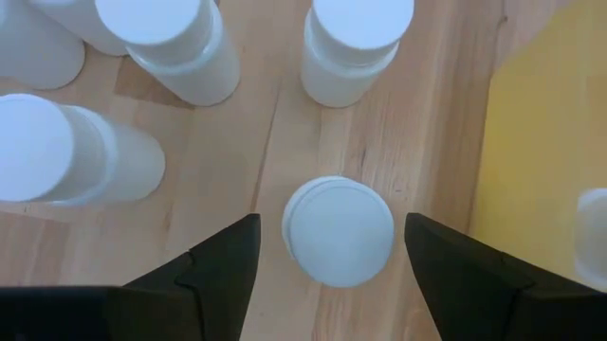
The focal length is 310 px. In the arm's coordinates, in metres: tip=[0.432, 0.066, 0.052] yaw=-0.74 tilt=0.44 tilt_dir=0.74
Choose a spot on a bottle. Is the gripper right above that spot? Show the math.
Bottle: pixel (175, 38)
Spot straight below the gripper: (334, 224)
Offset right in the image ≈ -0.054 m
Offset up in the image ≈ 0.063 m
Image right, in the arm's axes = (cos(yaw), sin(yaw)) = (cos(-0.74), sin(-0.74)) = (0.738, -0.674)
Image up, in the arm's axes = (-sin(yaw), cos(yaw)) = (0.674, 0.738)
Move = offset right × image right + offset up × image up = -0.054 × (0.738, -0.674) + 0.063 × (0.674, 0.738) = (0.003, 0.083) m
Target = tip + move = (0.432, 0.066) + (0.003, 0.083) = (0.435, 0.149) m
Distance to move = √(0.003² + 0.083²) = 0.083 m
Lined up (within 0.02 m)? 0.083 ≥ 0.02, so no
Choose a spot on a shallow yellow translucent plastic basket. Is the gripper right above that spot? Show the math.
Shallow yellow translucent plastic basket: pixel (541, 205)
Spot straight below the gripper: (334, 224)
Offset right in the image ≈ 0.090 m
Offset up in the image ≈ 0.007 m
Image right, in the arm's axes = (cos(yaw), sin(yaw)) = (cos(-0.74), sin(-0.74)) = (0.738, -0.674)
Image up, in the arm's axes = (-sin(yaw), cos(yaw)) = (0.674, 0.738)
Move = offset right × image right + offset up × image up = 0.090 × (0.738, -0.674) + 0.007 × (0.674, 0.738) = (0.071, -0.055) m
Target = tip + move = (0.432, 0.066) + (0.071, -0.055) = (0.503, 0.011) m
Distance to move = √(0.071² + (-0.055)²) = 0.090 m
Lined up (within 0.02 m)? 0.090 ≥ 0.02, so no
